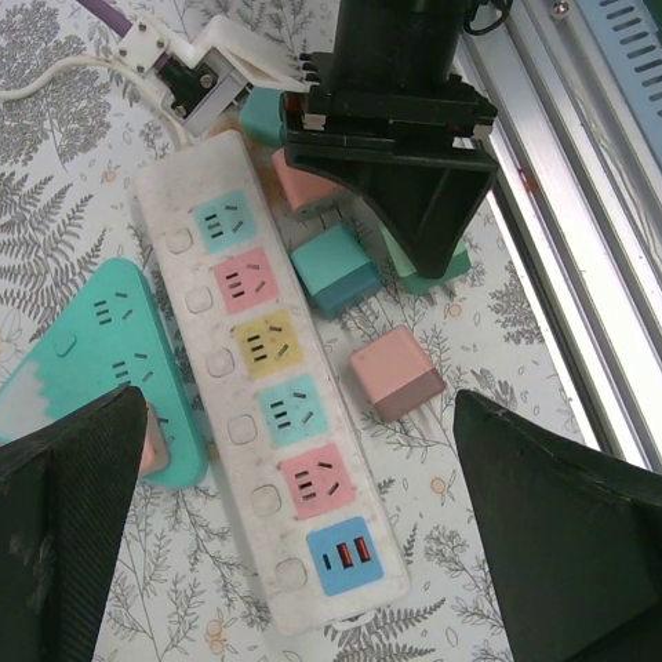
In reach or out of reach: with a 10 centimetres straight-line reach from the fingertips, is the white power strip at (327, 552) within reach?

no

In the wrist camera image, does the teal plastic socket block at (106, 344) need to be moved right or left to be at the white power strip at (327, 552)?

right

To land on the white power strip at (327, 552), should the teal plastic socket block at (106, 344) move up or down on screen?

down

